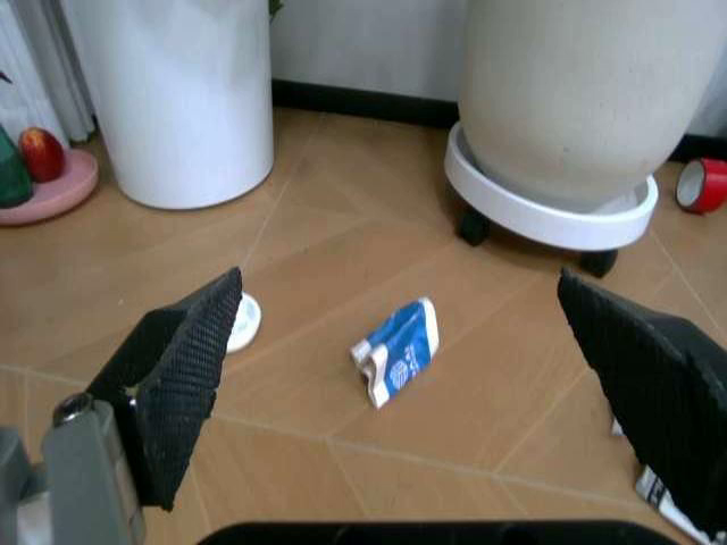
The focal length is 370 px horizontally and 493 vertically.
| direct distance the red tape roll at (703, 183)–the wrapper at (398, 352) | 795 mm |
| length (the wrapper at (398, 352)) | 119 mm |
